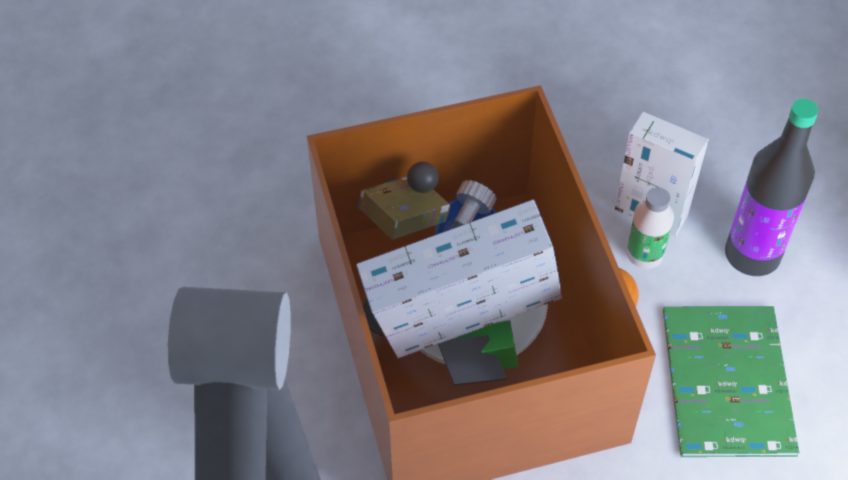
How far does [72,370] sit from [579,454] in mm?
645

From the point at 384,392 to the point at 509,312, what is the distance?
0.224 meters

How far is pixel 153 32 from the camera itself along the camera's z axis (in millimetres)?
2027

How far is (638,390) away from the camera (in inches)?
59.95

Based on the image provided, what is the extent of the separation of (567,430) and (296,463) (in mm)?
490

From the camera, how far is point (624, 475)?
161.9 cm

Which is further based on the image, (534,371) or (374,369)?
(534,371)

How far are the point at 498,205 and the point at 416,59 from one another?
292mm

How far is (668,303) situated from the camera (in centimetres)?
175.5

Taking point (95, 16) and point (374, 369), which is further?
point (95, 16)

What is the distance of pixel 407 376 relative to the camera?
66.63 inches

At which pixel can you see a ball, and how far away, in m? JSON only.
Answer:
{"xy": [422, 177], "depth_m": 1.659}

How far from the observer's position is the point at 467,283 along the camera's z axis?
4.846ft

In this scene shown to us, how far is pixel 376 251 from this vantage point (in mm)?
1799

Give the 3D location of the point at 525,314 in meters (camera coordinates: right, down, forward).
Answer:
(0.130, 0.096, 1.725)

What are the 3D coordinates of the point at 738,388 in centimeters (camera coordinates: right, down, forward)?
(39.2, 18.5, 167.3)

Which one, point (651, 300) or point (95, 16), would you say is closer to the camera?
point (651, 300)

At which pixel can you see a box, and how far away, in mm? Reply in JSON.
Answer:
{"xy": [462, 279], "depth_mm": 1464}

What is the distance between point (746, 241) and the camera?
1.727 meters
